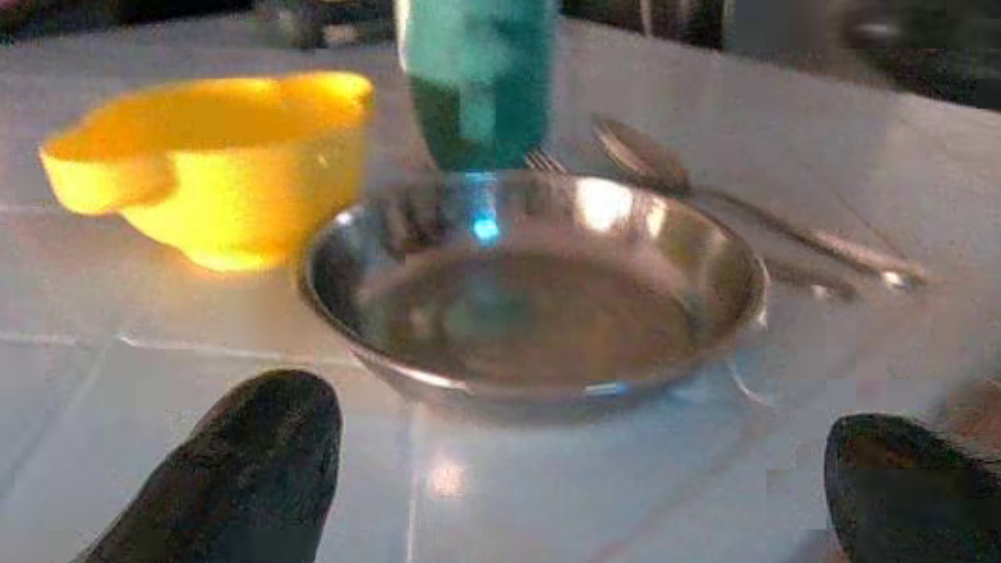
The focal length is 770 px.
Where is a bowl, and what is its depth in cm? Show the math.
Location: (216, 156)
Edge pixels: (51, 188), (364, 167)
Span in the image = √((364 - 51)² + (188 - 167)²) = 314 px
Physical span ≈ 11.1 cm
Distance from the camera = focal length × physical span / span in the image = 770 × 11.1 / 314 = 27.2 cm
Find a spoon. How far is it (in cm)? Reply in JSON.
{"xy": [643, 152], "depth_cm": 40.6}
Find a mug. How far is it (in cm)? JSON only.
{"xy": [474, 60], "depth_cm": 35.2}
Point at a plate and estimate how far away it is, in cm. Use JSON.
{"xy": [538, 295], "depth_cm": 30.3}
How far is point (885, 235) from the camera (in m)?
0.37
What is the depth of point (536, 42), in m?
0.37
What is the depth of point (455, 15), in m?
0.35
